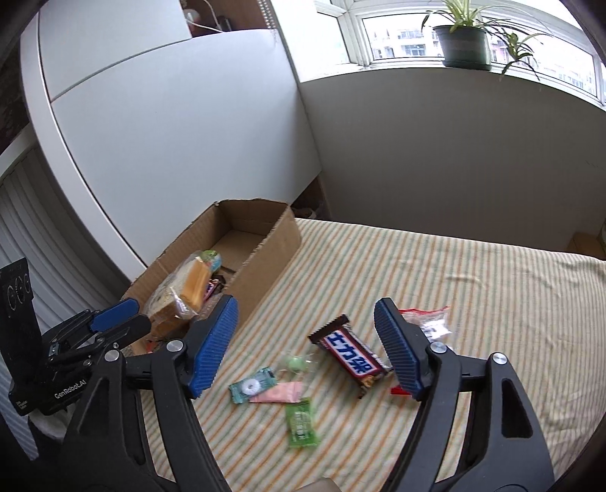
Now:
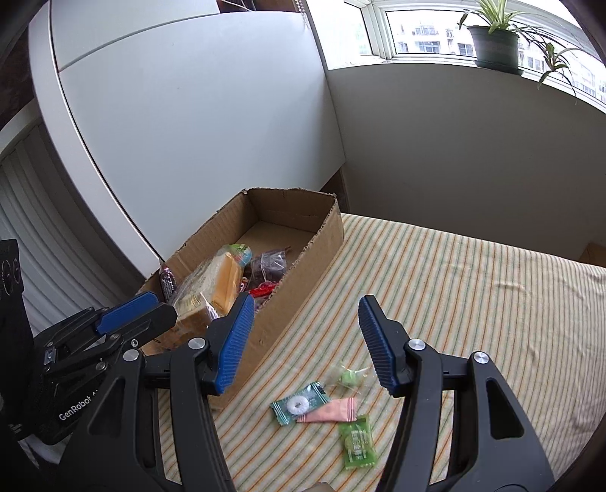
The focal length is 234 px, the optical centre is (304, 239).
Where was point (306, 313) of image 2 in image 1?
[263, 308]
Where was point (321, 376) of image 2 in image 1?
[273, 362]
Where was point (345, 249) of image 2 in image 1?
[302, 250]
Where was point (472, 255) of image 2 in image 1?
[422, 250]
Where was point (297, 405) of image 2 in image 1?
[250, 387]
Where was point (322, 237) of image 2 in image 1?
[273, 240]
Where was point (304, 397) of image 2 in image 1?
[256, 380]
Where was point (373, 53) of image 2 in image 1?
[351, 61]
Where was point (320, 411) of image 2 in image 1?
[269, 393]
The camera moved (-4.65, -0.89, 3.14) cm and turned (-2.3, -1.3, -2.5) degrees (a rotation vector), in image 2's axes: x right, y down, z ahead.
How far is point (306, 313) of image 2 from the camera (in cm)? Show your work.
Match in image 1: (263, 308)
Lens distortion: small
With the camera's turn undone = (263, 308) rotated by (2.3, 1.3, 2.5) degrees = (266, 296)
Disparity in x = 266 - 306 = -40 px
Pixels from centre = 266 - 304 = -38 px
Depth = (focal length × move right - pixels from centre × move ahead) / disparity = (234 × (-4.65) - (-38) × 3.14) / (-40) = (-1088.1 - (-119.32)) / (-40) = -968.78 / (-40) = 24.2 cm
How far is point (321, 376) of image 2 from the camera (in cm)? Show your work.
Match in image 1: (273, 362)
Lens distortion: too large to triangulate
Estimated depth ≈ 18.1 cm
